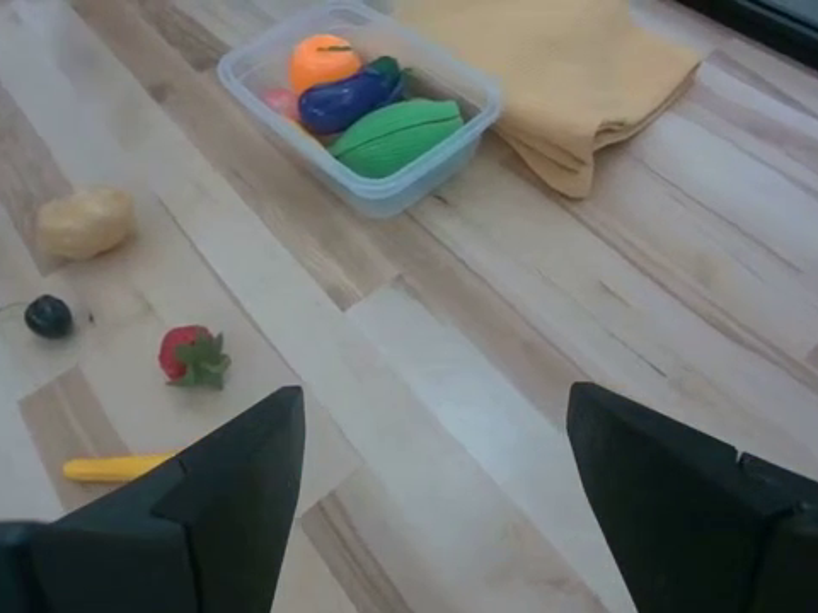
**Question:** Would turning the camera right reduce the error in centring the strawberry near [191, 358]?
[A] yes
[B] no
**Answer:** [B] no

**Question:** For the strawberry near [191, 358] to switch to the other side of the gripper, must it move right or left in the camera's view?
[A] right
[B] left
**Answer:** [A] right

